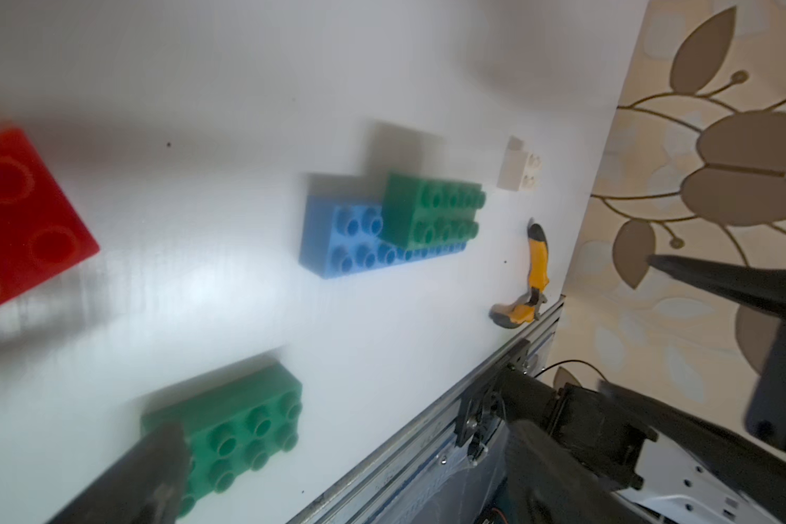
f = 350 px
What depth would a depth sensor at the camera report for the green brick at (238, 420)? Maybe 5.6 inches.
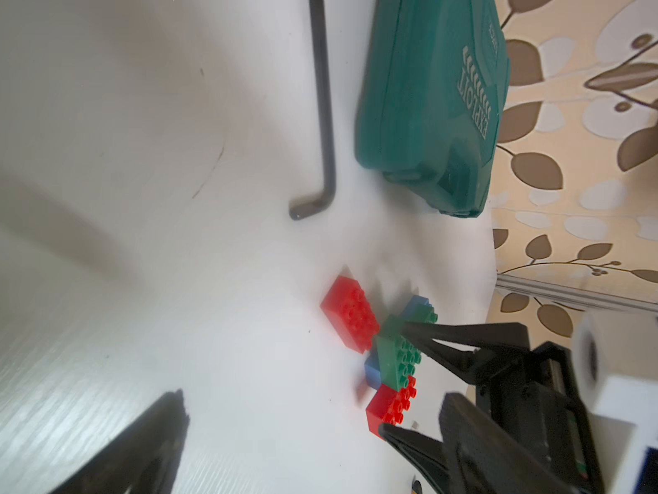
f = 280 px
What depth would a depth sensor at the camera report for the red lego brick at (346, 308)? Maybe 8.6 inches.
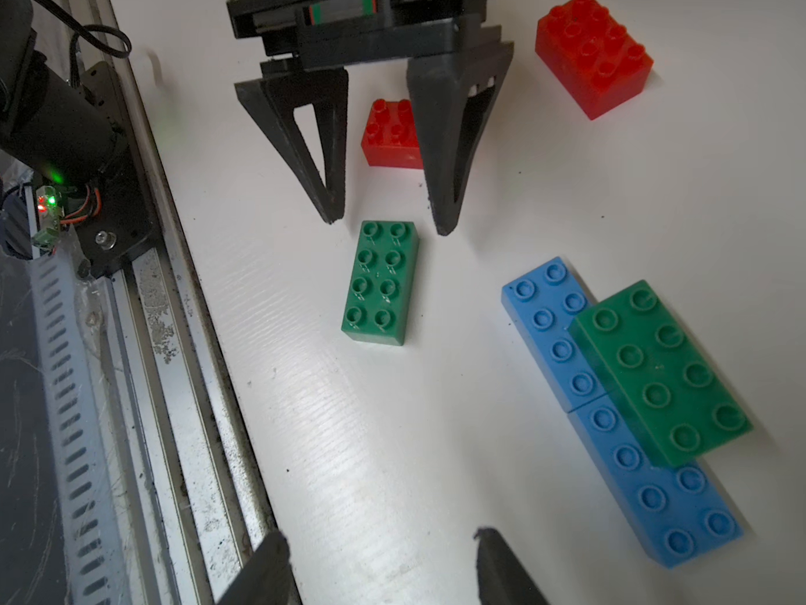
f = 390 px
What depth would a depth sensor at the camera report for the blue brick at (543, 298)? Maybe 7.7 inches.
